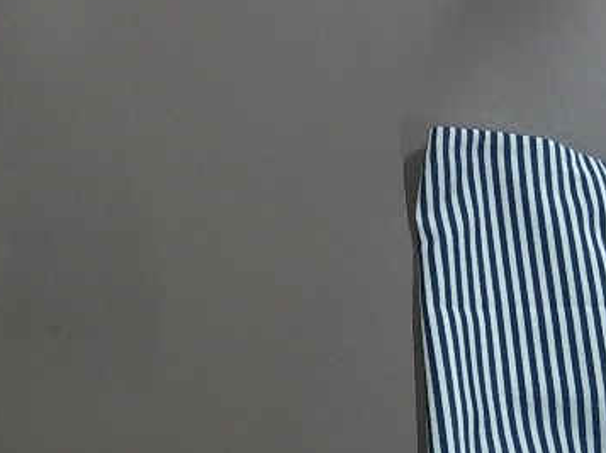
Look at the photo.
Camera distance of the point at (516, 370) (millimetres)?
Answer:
354 mm or so.
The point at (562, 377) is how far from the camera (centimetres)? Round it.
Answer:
That's 35 cm.
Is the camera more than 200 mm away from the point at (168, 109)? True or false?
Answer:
True.
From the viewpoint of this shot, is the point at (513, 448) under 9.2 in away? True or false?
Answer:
False.
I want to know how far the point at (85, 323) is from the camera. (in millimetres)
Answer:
About 341 mm.
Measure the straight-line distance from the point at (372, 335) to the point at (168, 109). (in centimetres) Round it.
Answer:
It comes to 14 cm.
